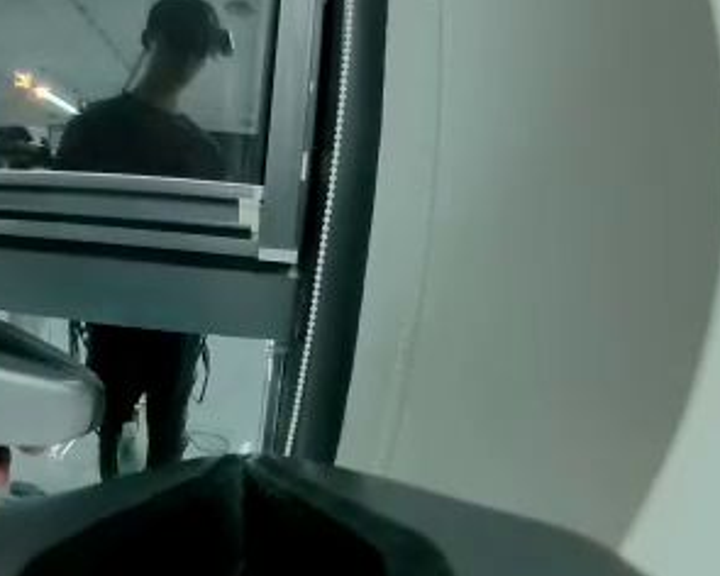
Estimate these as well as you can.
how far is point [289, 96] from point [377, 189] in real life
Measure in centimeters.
Around 10.8 cm.
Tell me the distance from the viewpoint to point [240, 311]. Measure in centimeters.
Point [240, 311] sits about 31.7 cm away.
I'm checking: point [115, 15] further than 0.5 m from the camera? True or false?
False
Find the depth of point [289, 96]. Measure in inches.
The camera is 11.0 in from point [289, 96].
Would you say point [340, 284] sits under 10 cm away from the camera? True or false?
False
